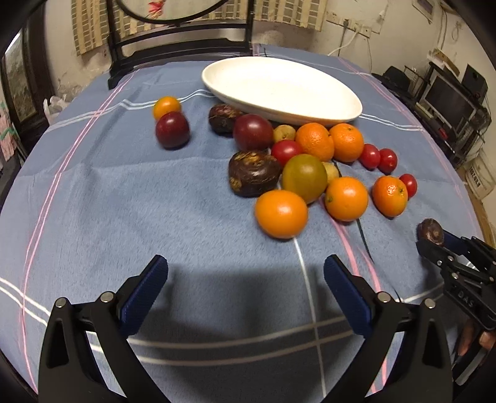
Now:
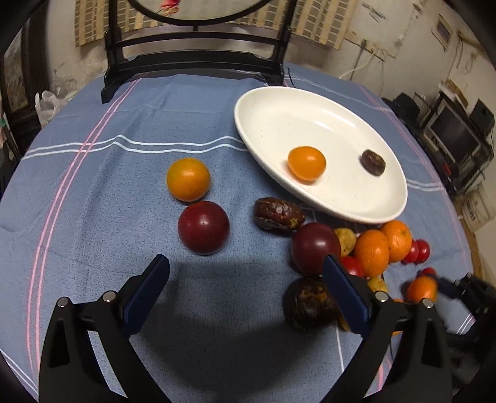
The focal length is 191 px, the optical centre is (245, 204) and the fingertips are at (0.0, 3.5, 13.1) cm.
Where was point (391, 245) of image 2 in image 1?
[337, 139]
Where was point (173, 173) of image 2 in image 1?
[156, 107]
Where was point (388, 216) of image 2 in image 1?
[334, 117]
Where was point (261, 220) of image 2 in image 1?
[212, 120]
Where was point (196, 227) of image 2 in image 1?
[165, 124]
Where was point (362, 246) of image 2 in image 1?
[300, 133]
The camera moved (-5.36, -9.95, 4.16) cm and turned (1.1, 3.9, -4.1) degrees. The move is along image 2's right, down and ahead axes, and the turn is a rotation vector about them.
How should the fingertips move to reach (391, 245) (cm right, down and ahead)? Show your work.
Same point in image 1: (337, 139)
Lens distortion: too large to triangulate
Depth: about 14.4 cm
Right of the camera: about 14.3 cm
Down from the camera: about 4.1 cm
Offset = (right, down, depth) - fingertips = (14.3, 4.1, 14.4) - (0.0, 3.5, 13.1) = (14.3, 0.6, 1.3) cm
Would the fingertips close on that exact spot? no
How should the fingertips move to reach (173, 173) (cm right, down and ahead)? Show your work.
Same point in image 1: (156, 107)
Lens distortion: too large to triangulate
Depth: about 14.5 cm
Right of the camera: about -5.8 cm
Down from the camera: about -2.4 cm
Offset = (right, down, depth) - fingertips = (-5.8, -2.4, 14.5) - (0.0, 3.5, 13.1) = (-5.8, -5.9, 1.4) cm
Would the fingertips close on that exact spot? no
